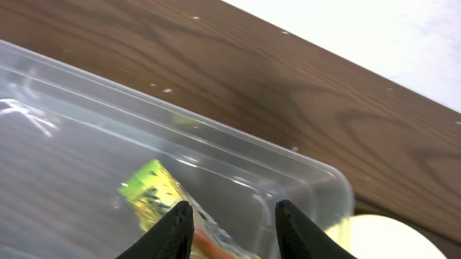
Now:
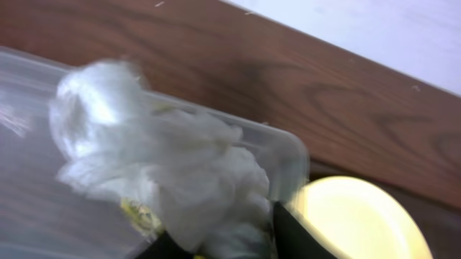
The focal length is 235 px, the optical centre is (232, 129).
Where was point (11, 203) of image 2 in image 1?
[32, 206]
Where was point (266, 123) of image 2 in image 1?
[297, 149]
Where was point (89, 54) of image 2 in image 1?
[124, 62]
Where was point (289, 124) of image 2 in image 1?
[320, 150]
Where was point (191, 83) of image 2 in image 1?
[221, 99]
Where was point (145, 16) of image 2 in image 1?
[181, 29]
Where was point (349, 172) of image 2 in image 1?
[386, 211]
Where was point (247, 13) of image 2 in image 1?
[284, 32]
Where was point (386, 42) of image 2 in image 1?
[430, 73]
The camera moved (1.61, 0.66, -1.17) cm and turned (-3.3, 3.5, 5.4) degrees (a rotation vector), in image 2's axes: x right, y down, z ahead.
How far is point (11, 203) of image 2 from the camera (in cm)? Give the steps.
In image 1: (32, 206)
Lens distortion: small
Without the rotation = (32, 206) rotated by (3.3, -3.5, -5.4) degrees = (18, 215)
Parallax in y = 215 − 203 = 12 px
Pixels from centre = 215 − 129 = 86 px
Depth = (focal length × move down − pixels from centre × move ahead) / parallax = (235 × 0.66 − 86 × (-1.17)) / 12 = (155.1 − (-100.62)) / 12 = 255.72 / 12 = 21.3 cm
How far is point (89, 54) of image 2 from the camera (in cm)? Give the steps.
In image 1: (124, 62)
Lens distortion: small
Without the rotation = (124, 62) rotated by (3.3, -3.5, -5.4) degrees = (97, 56)
Parallax in x = 97 − 89 = 8 px, too small to triangulate
Depth by eye ≈ 26.9 cm
